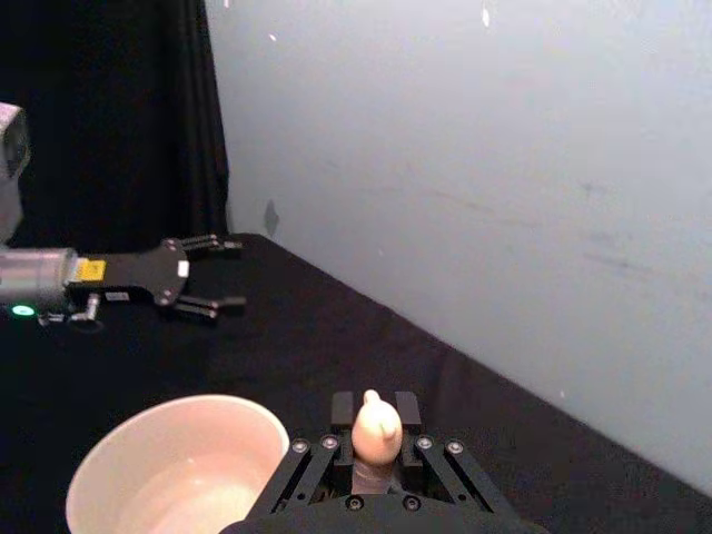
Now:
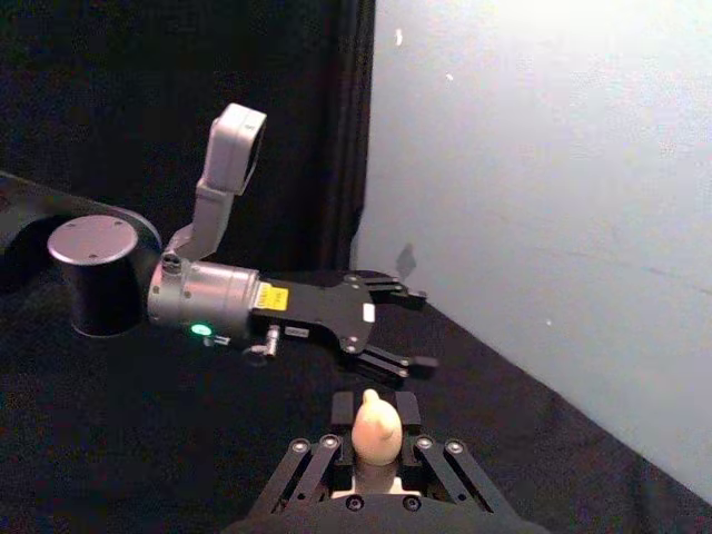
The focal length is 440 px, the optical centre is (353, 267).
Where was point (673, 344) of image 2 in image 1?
[458, 252]
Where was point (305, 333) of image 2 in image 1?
[125, 295]
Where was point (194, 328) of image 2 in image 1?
[15, 310]
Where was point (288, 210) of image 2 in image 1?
[152, 186]
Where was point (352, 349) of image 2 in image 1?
[165, 302]
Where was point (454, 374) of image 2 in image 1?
[306, 311]
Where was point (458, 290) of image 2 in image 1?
[314, 237]
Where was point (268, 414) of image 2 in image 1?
[125, 376]
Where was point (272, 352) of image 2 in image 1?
[91, 317]
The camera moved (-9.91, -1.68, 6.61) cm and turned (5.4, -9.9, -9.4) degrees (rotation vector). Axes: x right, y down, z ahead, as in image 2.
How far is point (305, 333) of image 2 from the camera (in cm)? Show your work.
In image 1: (125, 295)
Lens distortion: small
With the camera's turn undone = (125, 295) rotated by (-5.4, 9.9, 9.4) degrees = (208, 304)
Disparity in x = 208 - 305 = -97 px
Pixels from centre = 208 - 353 = -145 px
Depth = (focal length * move right - pixels from centre * move ahead) / disparity = (440 * (-9.91) - (-145) * 6.61) / (-97) = (-4360.4 - (-958.45)) / (-97) = -3401.95 / (-97) = 35.1 cm
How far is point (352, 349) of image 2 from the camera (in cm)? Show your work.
In image 1: (165, 302)
Lens distortion: small
With the camera's turn undone = (165, 302) rotated by (-5.4, 9.9, 9.4) degrees = (242, 317)
Disparity in x = 242 - 352 = -110 px
Pixels from centre = 242 - 353 = -111 px
Depth = (focal length * move right - pixels from centre * move ahead) / disparity = (440 * (-9.91) - (-111) * 6.61) / (-110) = (-4360.4 - (-733.71)) / (-110) = -3626.69 / (-110) = 33.0 cm
